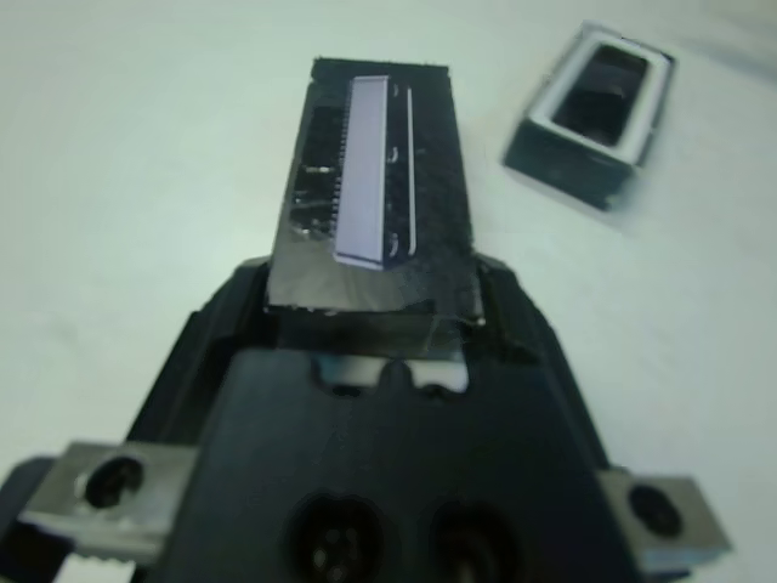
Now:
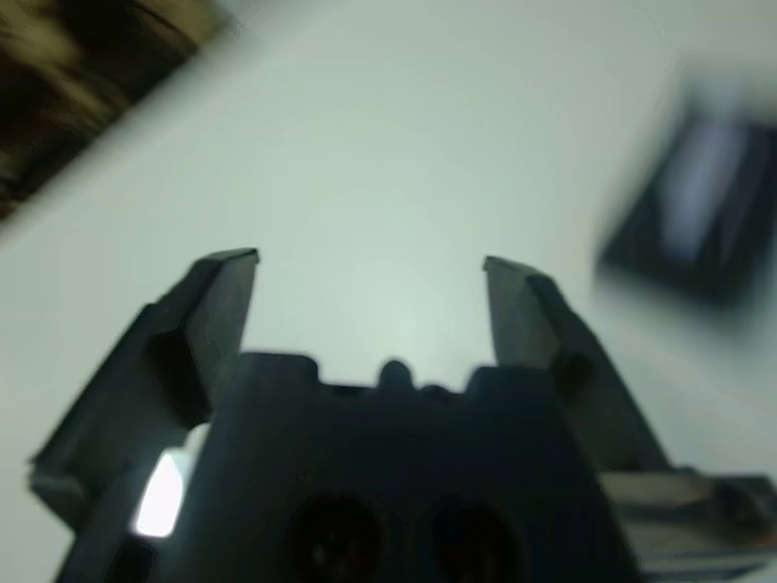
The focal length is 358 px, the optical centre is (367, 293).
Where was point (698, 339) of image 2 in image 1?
[585, 200]
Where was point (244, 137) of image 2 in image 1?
out of view
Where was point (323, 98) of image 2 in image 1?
out of view
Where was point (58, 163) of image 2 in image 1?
out of view
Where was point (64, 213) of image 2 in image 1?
out of view
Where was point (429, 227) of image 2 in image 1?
hidden
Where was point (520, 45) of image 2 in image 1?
out of view
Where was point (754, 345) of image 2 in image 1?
[628, 208]
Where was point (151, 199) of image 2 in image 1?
out of view
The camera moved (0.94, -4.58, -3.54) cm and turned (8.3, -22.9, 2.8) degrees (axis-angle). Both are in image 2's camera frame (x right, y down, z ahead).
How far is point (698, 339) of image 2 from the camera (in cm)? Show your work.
Same point in image 1: (585, 200)
Lens distortion: small
With the camera's turn undone = (585, 200) rotated by (-8.3, 22.9, -2.8) degrees = (840, 207)
Parallax in x = 840 - 698 = 142 px
Pixels from centre = 840 - 367 = 473 px
Depth = (focal length · move right - pixels from centre · move ahead) / parallax = (358 · 0.94 - 473 · (-3.54)) / 142 = (336.52 - (-1674.42)) / 142 = 2010.94 / 142 = 14.2 cm
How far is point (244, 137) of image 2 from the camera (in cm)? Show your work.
Same point in image 1: out of view, so can't triangulate
Depth by eye ≈ 38.2 cm
